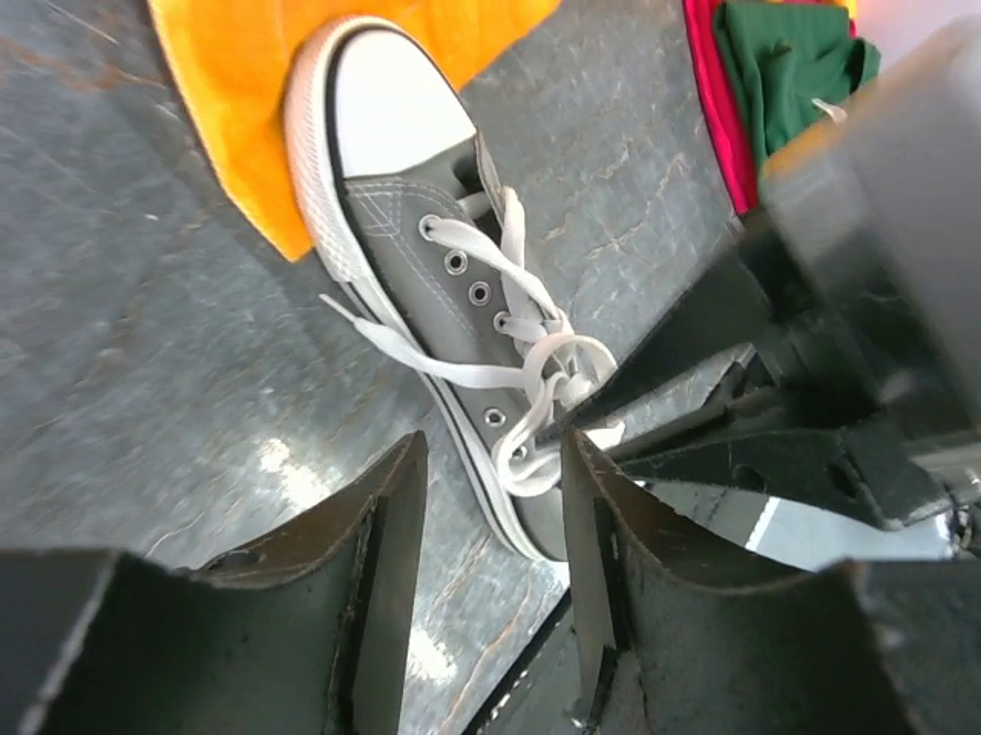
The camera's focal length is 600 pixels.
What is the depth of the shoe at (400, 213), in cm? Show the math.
Physical size ≈ 17.7 cm
Opposite edges: (303, 49), (557, 479)
Size in the image = √((557 − 303)² + (479 − 49)²) = 499 px
Depth = focal length × physical size / size in the image = 600 × 17.7 / 499 = 21.3 cm
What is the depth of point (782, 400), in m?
0.158
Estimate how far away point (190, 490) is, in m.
0.204
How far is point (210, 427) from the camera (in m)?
0.209
